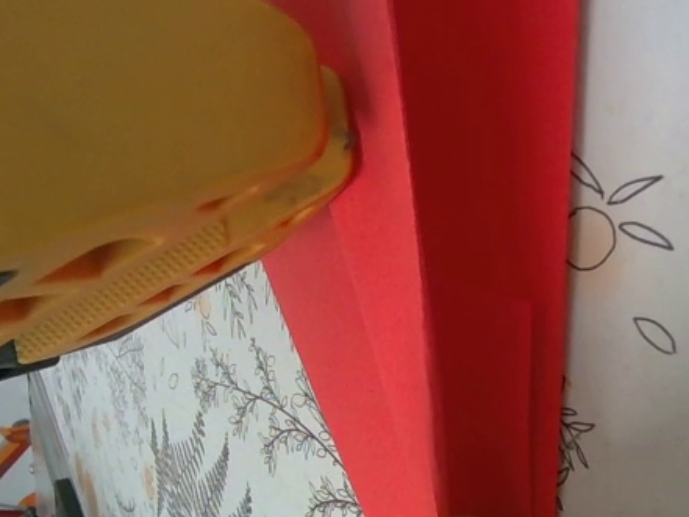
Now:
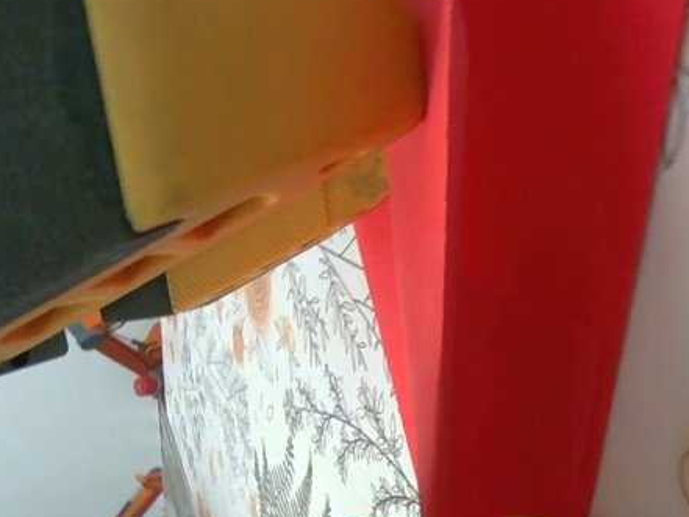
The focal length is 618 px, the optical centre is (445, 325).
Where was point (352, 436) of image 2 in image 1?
[285, 424]
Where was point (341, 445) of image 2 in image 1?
[269, 432]
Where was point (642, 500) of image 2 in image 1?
out of view
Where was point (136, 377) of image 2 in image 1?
out of view
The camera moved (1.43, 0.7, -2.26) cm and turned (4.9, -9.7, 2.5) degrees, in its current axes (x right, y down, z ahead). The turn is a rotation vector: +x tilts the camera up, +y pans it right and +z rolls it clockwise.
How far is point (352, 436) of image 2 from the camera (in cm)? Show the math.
Same point in image 1: (285, 424)
Lens distortion: small
With the camera's turn undone = (285, 424) rotated by (-4.9, 9.7, -2.5) degrees = (397, 480)
Disparity in x = 397 - 352 = 45 px
Pixels from centre = 397 - 445 = -48 px
Depth = (focal length * move right - pixels from centre * move ahead) / disparity = (618 * 1.43 - (-48) * (-2.26)) / 45 = (883.74 - 108.48) / 45 = 775.26 / 45 = 17.2 cm
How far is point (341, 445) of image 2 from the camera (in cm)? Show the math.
Same point in image 1: (269, 432)
Lens distortion: small
With the camera's turn undone = (269, 432) rotated by (-4.9, 9.7, -2.5) degrees = (382, 488)
Disparity in y = 488 - 445 = 43 px
Pixels from centre = 488 - 325 = 163 px
Depth = (focal length * move down - pixels from centre * move ahead) / disparity = (618 * 0.7 - 163 * (-2.26)) / 43 = (432.6 - (-368.38)) / 43 = 800.98 / 43 = 18.6 cm
